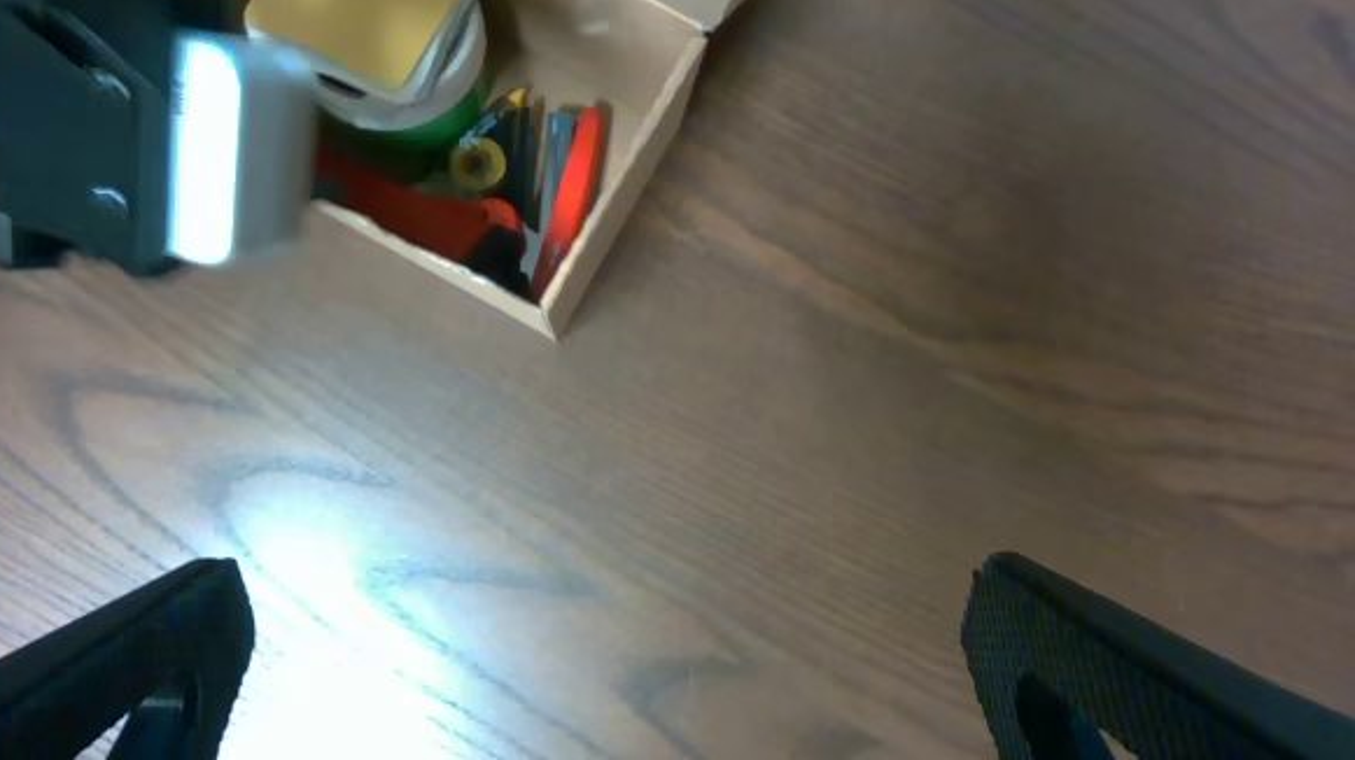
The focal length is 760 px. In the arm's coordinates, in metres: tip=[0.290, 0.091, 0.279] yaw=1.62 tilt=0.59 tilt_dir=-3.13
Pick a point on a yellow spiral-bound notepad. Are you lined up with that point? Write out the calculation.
Yellow spiral-bound notepad: pixel (371, 29)
Going straight down, the gripper lands at: (590, 495)
Error right in the picture ≈ -0.091 m
Error up in the picture ≈ 0.191 m
Picture right, in the arm's axes = (cos(yaw), sin(yaw)) = (cos(1.62), sin(1.62)) = (-0.049, 0.999)
Picture up, in the arm's axes = (-sin(yaw), cos(yaw)) = (-0.999, -0.049)
Move = error right × picture right + error up × picture up = -0.091 × (-0.049, 0.999) + 0.191 × (-0.999, -0.049) = (-0.186, -0.100) m
Goal = tip + move = (0.290, 0.091) + (-0.186, -0.100) = (0.104, -0.009) m
Distance to move = √((-0.186)² + (-0.100)²) = 0.211 m
Lined up (within 0.02 m)? 0.211 ≥ 0.02, so no
